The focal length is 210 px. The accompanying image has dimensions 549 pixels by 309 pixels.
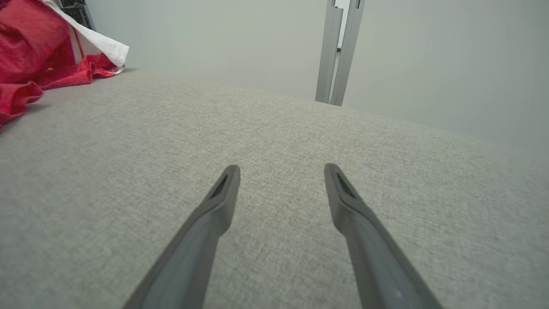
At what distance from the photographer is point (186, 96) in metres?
0.268

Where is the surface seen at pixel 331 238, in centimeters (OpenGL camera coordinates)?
(2.9, -4.3, -10.9)

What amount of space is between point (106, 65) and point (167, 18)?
44.7 cm

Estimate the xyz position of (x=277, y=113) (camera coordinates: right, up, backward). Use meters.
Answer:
(0.003, 0.044, -0.231)

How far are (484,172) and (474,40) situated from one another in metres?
0.397

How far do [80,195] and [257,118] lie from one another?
15.1 centimetres

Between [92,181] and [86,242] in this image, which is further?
[92,181]

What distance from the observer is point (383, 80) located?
0.500 metres

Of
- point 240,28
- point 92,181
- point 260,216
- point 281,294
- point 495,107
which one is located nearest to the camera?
point 281,294

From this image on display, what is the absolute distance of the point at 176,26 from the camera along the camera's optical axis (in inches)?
27.11

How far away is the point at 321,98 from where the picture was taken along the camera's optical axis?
591 mm

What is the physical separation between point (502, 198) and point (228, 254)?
6.99 inches

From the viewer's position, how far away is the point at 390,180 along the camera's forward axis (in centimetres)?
14.5

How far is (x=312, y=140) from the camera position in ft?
0.605

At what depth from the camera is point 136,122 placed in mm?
208

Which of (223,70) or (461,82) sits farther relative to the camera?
(223,70)

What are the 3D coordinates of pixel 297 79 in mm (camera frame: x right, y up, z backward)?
(64, 210, -595)

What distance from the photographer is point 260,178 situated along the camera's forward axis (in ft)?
0.471

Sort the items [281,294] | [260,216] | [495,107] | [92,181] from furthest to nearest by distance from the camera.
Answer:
1. [495,107]
2. [92,181]
3. [260,216]
4. [281,294]

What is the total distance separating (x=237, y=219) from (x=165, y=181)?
0.196 ft

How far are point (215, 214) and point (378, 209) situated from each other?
0.094 metres

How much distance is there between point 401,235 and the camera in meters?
0.110
